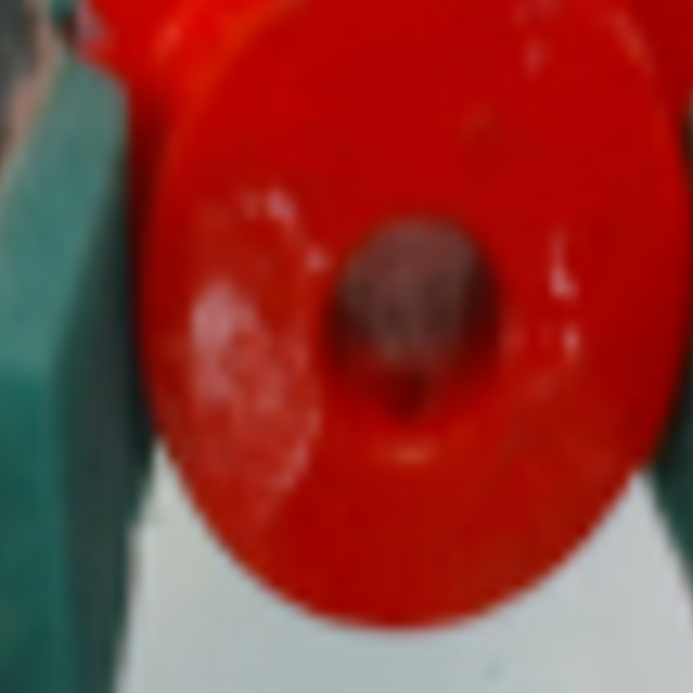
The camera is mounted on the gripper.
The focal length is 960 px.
Estimate the distance between the camera and the spot at pixel x=160, y=686.
1) 51.9 cm
2) 24.2 cm
3) 11.2 cm
Answer: 2)
What's the distance from my viewpoint to the spot at pixel x=263, y=635?
1) 14.6 cm
2) 24.1 cm
Answer: 2)
In this image, is the spot at pixel x=186, y=583 over 10 cm away from the camera?
1) No
2) Yes
Answer: 2)
Where along the depth axis is the spot at pixel x=263, y=686, counting from the camera?
1) 40.3 cm
2) 24.5 cm
Answer: 2)
is the spot at pixel x=622, y=660 closer than 20 cm to the camera
1) Yes
2) No
Answer: 2)
Along the viewing direction, how far away is the spot at pixel x=545, y=660?
1) 141.6 cm
2) 44.8 cm
3) 79.6 cm
4) 25.2 cm
Answer: 4)
What distance is the spot at pixel x=660, y=558 from the camera at?
1) 5.9 cm
2) 25.0 cm
3) 12.2 cm
Answer: 2)
